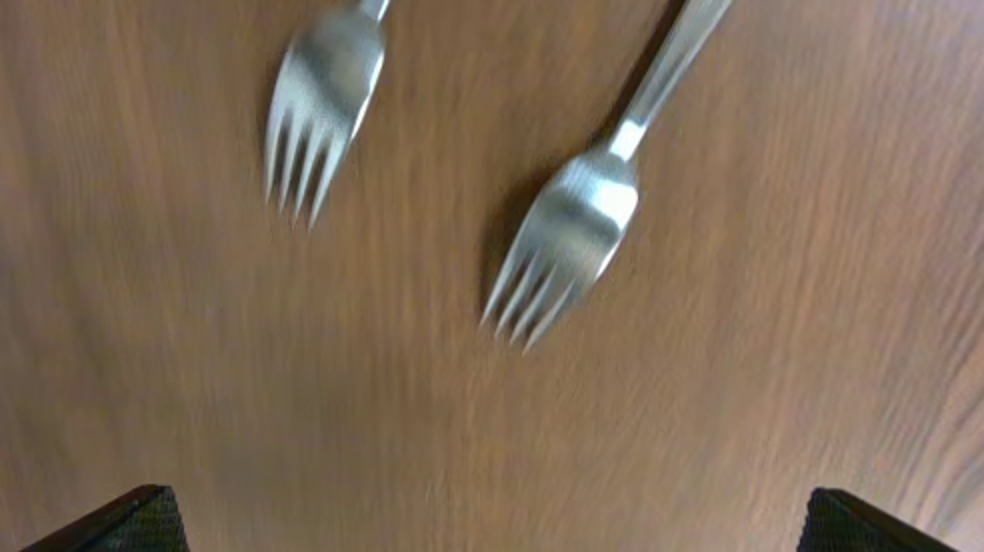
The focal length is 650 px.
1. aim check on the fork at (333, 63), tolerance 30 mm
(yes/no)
No
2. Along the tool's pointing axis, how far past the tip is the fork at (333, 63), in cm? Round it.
12
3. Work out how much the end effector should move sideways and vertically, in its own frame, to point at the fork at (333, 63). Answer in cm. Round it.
left 4; up 5
